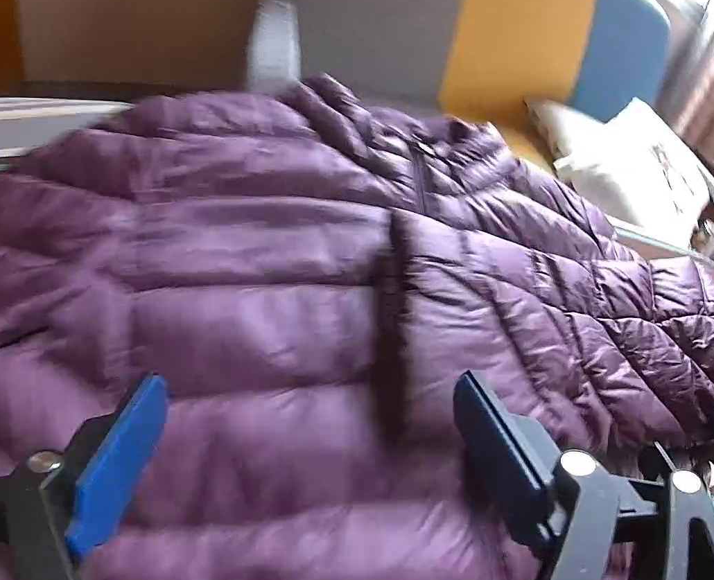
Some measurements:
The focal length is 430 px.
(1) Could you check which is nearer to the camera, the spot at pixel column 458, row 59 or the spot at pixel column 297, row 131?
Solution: The spot at pixel column 297, row 131
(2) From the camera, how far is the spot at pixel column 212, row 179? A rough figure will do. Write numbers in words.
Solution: Two hundred fifteen millimetres
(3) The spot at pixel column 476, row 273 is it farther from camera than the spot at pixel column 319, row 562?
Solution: Yes
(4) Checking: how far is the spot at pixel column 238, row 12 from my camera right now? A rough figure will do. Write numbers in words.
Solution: One thousand twenty millimetres
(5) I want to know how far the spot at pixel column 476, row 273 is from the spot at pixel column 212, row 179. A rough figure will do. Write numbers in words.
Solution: One hundred forty-eight millimetres
